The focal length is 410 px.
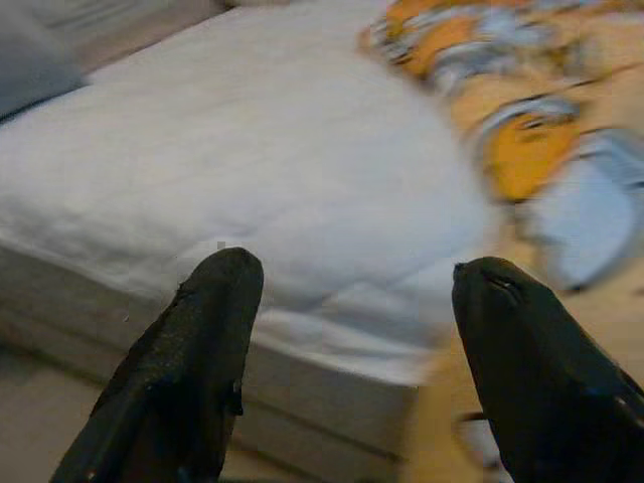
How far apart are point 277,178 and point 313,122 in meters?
0.141

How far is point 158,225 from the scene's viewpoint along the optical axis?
505 millimetres

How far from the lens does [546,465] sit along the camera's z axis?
6.6 cm

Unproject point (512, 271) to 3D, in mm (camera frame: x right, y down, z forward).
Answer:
(39, 6, 85)

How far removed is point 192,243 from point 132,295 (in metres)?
0.142

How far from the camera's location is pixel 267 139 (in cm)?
57.9

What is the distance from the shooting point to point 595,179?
0.301 meters

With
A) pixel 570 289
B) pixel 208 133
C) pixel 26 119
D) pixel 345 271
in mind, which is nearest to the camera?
pixel 570 289

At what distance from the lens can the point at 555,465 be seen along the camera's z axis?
6.5 centimetres

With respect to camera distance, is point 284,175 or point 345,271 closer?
point 345,271

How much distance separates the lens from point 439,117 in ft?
1.714

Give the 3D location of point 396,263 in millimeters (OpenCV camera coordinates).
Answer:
(65, 19, 373)

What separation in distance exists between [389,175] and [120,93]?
0.732 metres

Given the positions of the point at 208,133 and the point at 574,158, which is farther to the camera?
the point at 208,133

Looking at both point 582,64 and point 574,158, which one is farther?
point 582,64

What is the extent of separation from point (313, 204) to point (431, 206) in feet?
0.412

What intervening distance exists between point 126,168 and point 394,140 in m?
0.393

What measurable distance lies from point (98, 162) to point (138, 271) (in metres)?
0.231

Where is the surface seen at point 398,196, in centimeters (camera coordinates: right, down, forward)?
(7.6, -4.7, 42.1)

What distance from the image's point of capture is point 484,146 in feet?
1.331

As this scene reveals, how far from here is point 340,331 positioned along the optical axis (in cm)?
40.3

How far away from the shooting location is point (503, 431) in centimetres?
7.7

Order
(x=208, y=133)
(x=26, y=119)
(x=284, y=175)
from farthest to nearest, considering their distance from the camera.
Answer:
(x=26, y=119) > (x=208, y=133) > (x=284, y=175)
